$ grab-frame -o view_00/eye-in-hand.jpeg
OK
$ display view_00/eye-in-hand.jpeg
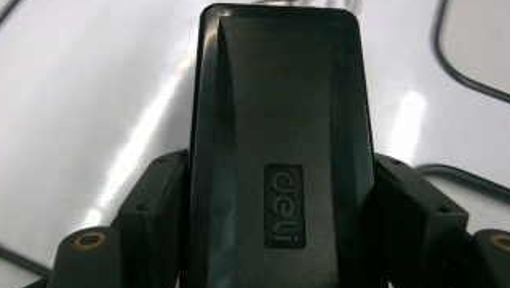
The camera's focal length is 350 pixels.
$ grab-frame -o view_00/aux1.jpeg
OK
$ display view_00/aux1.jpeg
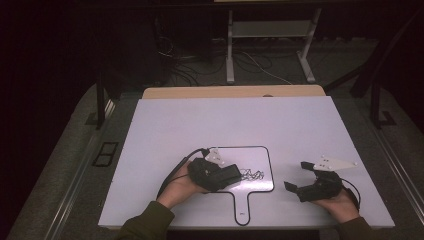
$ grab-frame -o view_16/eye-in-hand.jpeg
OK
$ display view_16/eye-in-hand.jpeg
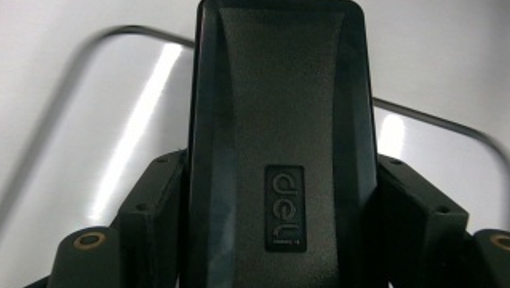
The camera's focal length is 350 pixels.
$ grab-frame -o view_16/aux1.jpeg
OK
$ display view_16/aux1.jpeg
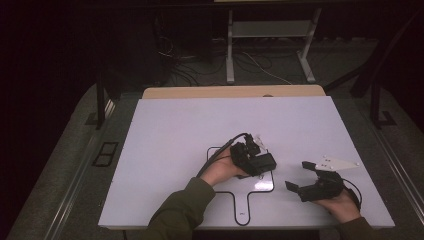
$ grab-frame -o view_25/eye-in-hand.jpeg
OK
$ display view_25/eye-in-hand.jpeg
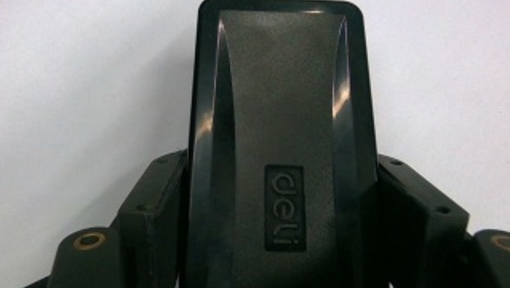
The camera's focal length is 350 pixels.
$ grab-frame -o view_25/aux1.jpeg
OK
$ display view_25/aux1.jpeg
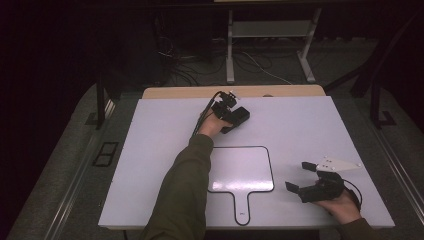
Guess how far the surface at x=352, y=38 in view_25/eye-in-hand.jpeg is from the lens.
9.4 centimetres
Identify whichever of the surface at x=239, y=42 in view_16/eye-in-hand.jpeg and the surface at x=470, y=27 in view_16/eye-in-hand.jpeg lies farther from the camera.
the surface at x=470, y=27 in view_16/eye-in-hand.jpeg
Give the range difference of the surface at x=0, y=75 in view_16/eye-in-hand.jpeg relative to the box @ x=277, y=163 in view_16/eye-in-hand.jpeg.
4.8 centimetres
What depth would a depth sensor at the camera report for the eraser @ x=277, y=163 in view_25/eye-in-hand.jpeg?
8.1 centimetres
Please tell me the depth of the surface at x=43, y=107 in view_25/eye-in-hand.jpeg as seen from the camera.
12.9 centimetres
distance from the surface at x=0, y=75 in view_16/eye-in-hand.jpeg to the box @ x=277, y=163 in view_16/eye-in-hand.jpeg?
11.6 centimetres
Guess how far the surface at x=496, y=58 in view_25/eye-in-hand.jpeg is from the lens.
15.0 centimetres
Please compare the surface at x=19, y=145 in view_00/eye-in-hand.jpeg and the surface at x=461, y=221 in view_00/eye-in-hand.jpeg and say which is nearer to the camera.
the surface at x=461, y=221 in view_00/eye-in-hand.jpeg
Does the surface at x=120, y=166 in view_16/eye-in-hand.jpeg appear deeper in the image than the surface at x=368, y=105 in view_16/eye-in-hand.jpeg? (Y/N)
Y
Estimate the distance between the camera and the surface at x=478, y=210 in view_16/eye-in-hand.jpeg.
11.9 centimetres
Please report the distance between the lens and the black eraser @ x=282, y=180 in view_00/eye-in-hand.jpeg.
8.0 centimetres
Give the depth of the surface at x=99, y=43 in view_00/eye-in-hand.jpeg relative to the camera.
13.3 centimetres
